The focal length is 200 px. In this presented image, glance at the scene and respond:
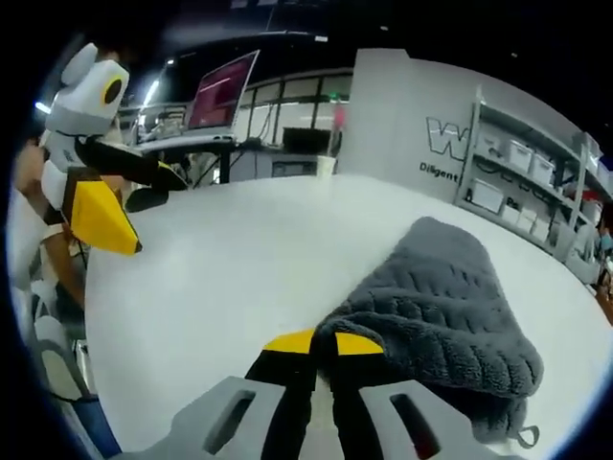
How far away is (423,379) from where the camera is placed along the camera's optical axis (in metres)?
0.081

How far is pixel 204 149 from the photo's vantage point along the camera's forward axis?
0.379 meters

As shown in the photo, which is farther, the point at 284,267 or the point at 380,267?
the point at 284,267

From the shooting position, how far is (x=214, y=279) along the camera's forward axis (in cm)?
17.2

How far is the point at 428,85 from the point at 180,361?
3066 millimetres

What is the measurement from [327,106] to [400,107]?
1540mm

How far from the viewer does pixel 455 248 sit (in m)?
0.239

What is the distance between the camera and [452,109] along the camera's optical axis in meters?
1.737

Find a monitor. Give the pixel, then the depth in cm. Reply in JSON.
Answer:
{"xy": [222, 91], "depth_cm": 40.1}

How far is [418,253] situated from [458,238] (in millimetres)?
142

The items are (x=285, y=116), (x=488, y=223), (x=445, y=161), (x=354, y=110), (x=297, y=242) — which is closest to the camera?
(x=297, y=242)

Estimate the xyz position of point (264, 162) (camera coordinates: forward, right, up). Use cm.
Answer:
(200.4, -56.6, 81.4)

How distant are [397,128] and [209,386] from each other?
285.9cm

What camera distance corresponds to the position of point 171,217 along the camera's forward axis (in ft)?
0.905

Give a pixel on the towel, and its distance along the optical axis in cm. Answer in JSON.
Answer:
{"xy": [441, 307], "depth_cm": 12.4}

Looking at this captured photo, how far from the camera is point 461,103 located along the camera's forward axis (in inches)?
64.14

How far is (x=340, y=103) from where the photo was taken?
2.327 meters

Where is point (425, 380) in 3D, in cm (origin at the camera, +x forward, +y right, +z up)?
(8.0, 6.0, -7.9)

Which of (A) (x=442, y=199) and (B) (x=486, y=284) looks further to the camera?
(A) (x=442, y=199)
